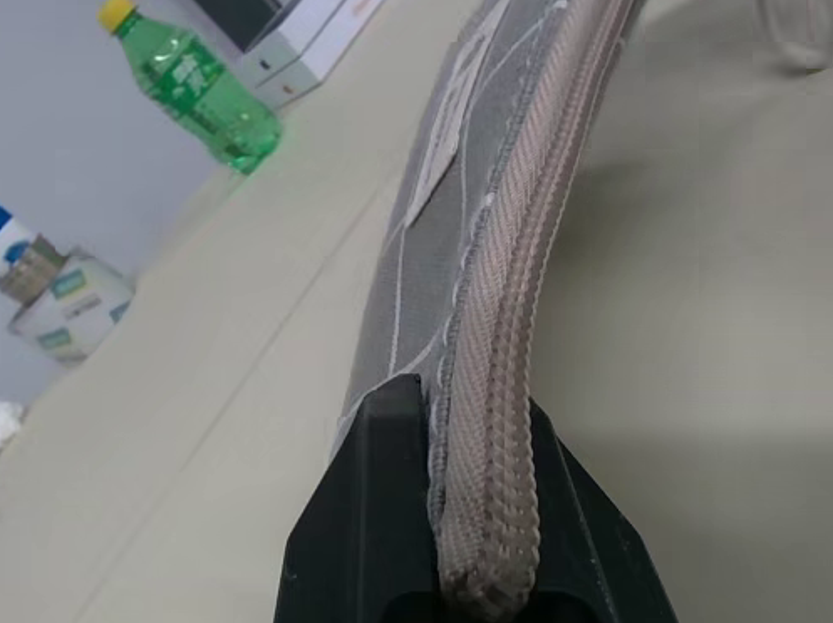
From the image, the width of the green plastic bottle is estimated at 0.058 m.
